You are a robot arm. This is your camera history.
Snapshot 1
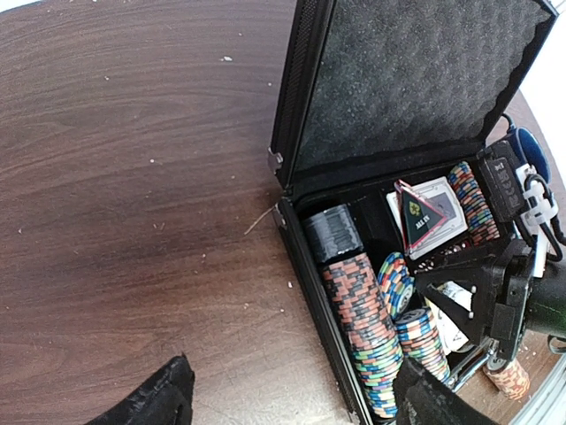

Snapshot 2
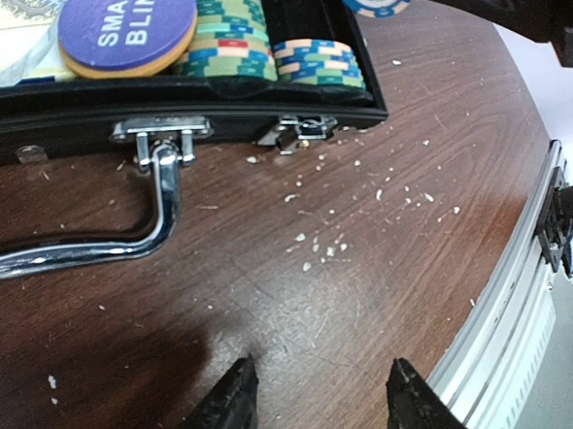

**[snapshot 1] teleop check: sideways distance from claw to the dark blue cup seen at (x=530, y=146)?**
0.332 m right

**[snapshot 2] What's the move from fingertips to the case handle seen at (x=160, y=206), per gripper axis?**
0.053 m left, then 0.046 m up, then 0.026 m forward

